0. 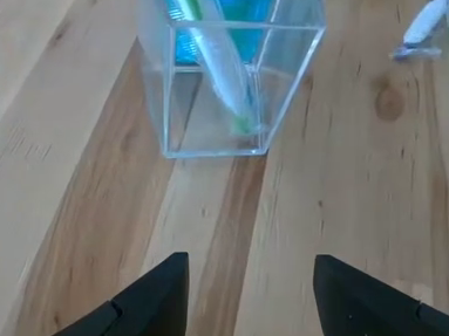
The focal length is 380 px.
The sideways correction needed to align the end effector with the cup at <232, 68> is 0.3 centimeters left.
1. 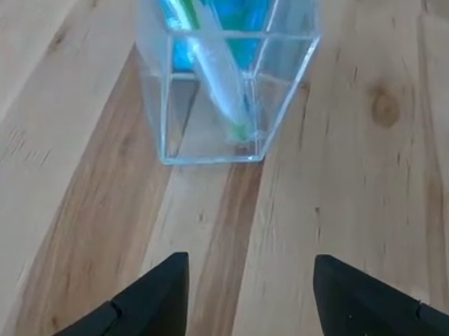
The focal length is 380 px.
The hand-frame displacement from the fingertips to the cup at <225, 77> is 0.6 centimeters left, 5.3 centimeters up and 7.8 centimeters forward.
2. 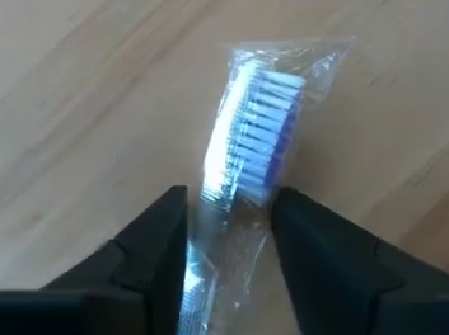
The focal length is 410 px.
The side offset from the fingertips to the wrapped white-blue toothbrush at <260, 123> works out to 0.4 centimeters right.
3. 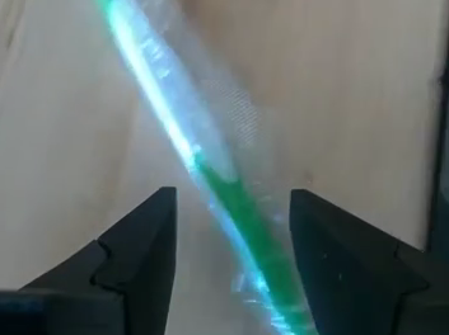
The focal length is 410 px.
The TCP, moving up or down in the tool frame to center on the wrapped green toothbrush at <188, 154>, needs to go 1.4 centimeters up.
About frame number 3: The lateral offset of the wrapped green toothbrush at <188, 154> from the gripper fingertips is 1.1 centimeters left.
